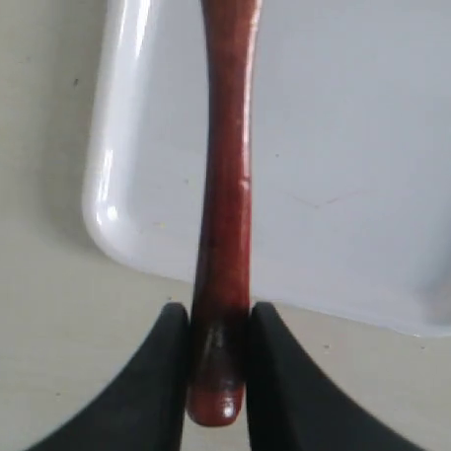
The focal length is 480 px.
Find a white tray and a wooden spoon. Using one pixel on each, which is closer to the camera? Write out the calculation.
White tray: at (378, 149), depth ≈ 21.2 cm
Wooden spoon: at (226, 198), depth ≈ 10.6 cm
Comparison: 10.6 < 21.2
Answer: wooden spoon
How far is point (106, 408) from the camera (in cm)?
7.4
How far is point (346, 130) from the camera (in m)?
0.21
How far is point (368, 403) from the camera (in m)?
0.26
